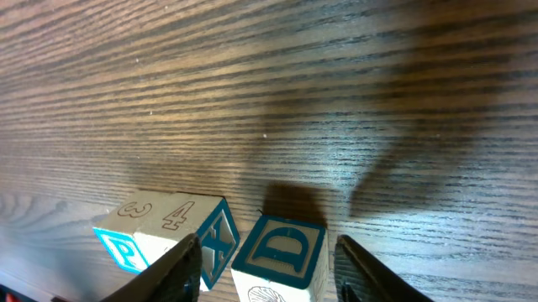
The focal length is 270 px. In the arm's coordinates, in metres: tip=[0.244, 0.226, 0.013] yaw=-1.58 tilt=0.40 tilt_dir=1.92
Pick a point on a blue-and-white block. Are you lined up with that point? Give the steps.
Blue-and-white block: at (281, 262)
Spot straight below the gripper: (287, 205)
Error right in the picture: about 0.006 m (as if seen from straight overhead; perspective puts the point's pixel left of the landing spot)
Error up in the picture: about -0.007 m
Picture right, in the arm's axes = (cos(yaw), sin(yaw)) = (cos(-1.58), sin(-1.58)) = (-0.009, -1.000)
Picture up, in the arm's axes = (-sin(yaw), cos(yaw)) = (1.000, -0.009)
Move = error right * picture right + error up * picture up = 0.006 * (-0.009, -1.000) + (-0.007) * (1.000, -0.009) = (-0.007, -0.006) m
New position = tip + move = (0.244, 0.226) + (-0.007, -0.006) = (0.237, 0.220) m
Distance to move = sqrt((-0.007)^2 + (-0.006)^2) = 0.009 m
Lined up (within 0.02 m)? 0.009 < 0.02, so yes
